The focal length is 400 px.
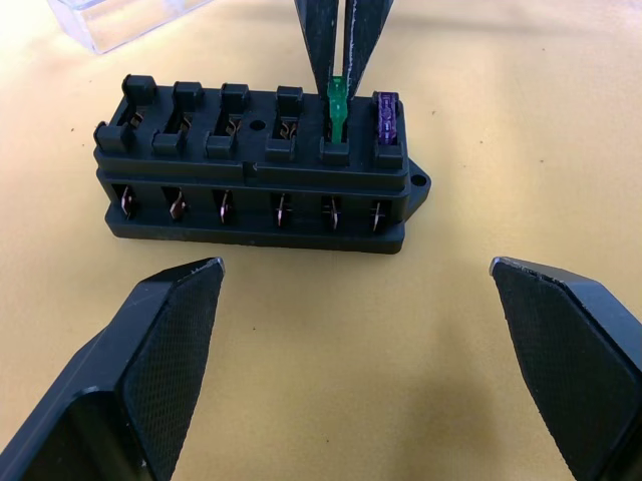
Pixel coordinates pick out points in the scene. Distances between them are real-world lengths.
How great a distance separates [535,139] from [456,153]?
0.03 meters

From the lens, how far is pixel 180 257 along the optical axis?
126 mm

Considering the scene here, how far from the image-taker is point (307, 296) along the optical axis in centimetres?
11.8

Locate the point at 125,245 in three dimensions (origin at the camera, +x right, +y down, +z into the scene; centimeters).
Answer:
(-6.3, 0.2, 12.8)

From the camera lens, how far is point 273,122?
118 millimetres

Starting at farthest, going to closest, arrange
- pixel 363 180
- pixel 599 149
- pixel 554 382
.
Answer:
pixel 599 149, pixel 363 180, pixel 554 382

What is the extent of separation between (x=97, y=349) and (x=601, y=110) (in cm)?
19.6

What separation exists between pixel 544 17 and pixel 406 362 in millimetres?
201

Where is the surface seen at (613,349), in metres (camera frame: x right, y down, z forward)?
(0.046, 0.017, 0.061)

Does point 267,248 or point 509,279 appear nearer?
point 509,279

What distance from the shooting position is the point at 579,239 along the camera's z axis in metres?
0.13

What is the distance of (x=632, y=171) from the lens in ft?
0.47

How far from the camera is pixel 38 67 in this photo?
0.18m

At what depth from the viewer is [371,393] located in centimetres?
10.1

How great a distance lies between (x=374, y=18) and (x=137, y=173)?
0.08 metres

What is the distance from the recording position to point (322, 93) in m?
0.12

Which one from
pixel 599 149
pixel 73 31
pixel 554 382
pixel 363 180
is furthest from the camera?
pixel 73 31

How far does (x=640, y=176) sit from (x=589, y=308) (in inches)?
4.23

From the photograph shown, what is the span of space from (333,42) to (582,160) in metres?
0.10

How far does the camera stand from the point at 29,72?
180 mm

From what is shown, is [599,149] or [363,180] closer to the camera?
[363,180]

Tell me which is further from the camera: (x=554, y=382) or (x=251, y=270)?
(x=251, y=270)

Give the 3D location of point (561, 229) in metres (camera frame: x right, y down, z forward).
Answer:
(0.079, -0.003, 0.128)
